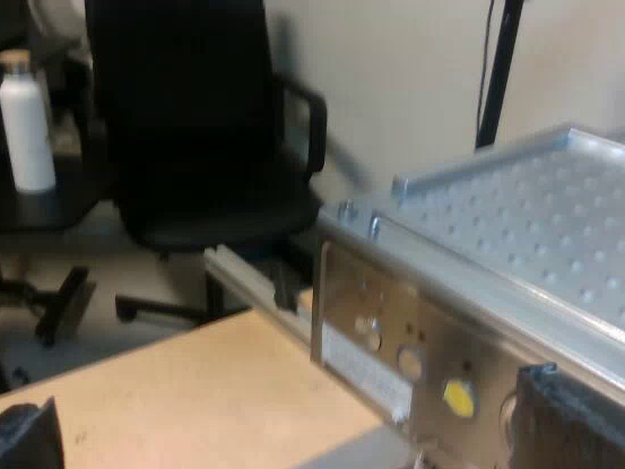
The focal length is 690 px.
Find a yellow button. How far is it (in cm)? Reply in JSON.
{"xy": [458, 396], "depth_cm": 31.0}
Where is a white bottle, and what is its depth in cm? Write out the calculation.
Pixel: (26, 119)
Edges: (17, 48), (33, 193)
Size in pixels = sqrt((33 - 17)^2 + (193 - 48)^2) = 146 px
Real size: about 25.8 cm
Distance from the camera = focal length * real size / size in pixels = 690 * 25.8 / 146 = 121.9 cm
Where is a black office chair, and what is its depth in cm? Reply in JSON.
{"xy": [207, 136], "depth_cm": 178.4}
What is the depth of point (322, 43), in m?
1.891
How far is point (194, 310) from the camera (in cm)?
200.7
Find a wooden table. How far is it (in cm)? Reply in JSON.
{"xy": [196, 407], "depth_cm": 70.4}
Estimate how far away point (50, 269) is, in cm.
231.7
